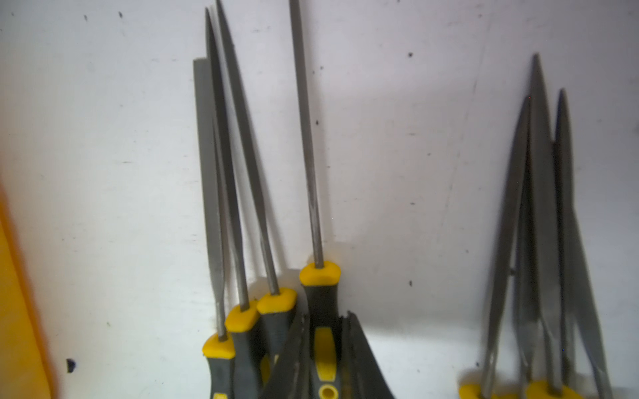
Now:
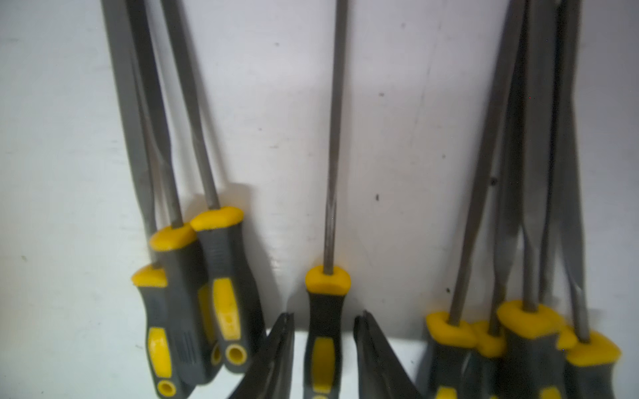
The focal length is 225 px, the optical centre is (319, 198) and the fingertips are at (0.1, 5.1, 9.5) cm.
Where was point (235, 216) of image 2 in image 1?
[292, 299]
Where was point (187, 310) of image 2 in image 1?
[250, 381]
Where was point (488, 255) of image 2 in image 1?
[513, 335]
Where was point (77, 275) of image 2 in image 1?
[148, 341]
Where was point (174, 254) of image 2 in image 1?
[244, 334]
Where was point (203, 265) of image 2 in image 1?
[265, 340]
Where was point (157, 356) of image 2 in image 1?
out of view
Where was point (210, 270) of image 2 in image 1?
[272, 347]
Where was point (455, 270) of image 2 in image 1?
[483, 350]
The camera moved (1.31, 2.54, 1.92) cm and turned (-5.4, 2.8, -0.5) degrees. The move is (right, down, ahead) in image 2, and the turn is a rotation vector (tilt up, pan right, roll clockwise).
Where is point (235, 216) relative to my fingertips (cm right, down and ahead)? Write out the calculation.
Match in image 1: (292, 299)
Lens distortion: small, but non-square pixels can throw off triangulation
Depth by eye ≈ 8.0 cm
Right of the camera = (x - centre x) · depth / focal length = (235 - 319) · 8.0 / 225 = -3.0 cm
Down from the camera = (y - centre y) · depth / focal length = (216 - 198) · 8.0 / 225 = 0.6 cm
Offset = (right, down, depth) - fingertips = (-3.0, 0.6, 8.0) - (0.1, 5.1, 9.5) = (-3.1, -4.5, -1.5) cm
Is that point where the fingertips would close? no
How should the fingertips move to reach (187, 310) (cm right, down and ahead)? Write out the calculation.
Match in image 1: (250, 381)
Lens distortion: small
With the camera's turn undone = (250, 381) rotated by (5.4, -2.8, 0.5) degrees = (241, 350)
Parallax in x = 241 - 187 = 54 px
Pixels from centre = 241 - 319 = -78 px
Depth = (focal length · move right - pixels from centre · move ahead) / parallax = (225 · 1.31 - (-78) · 1.92) / 54 = (294.75 - (-149.76)) / 54 = 444.51 / 54 = 8.2 cm
Right of the camera ≈ -4.9 cm
Down from the camera ≈ 3.9 cm
Offset = (right, down, depth) - fingertips = (-4.9, 3.9, 8.2) - (0.1, 5.1, 9.5) = (-5.0, -1.2, -1.3) cm
Is that point where the fingertips would close? maybe
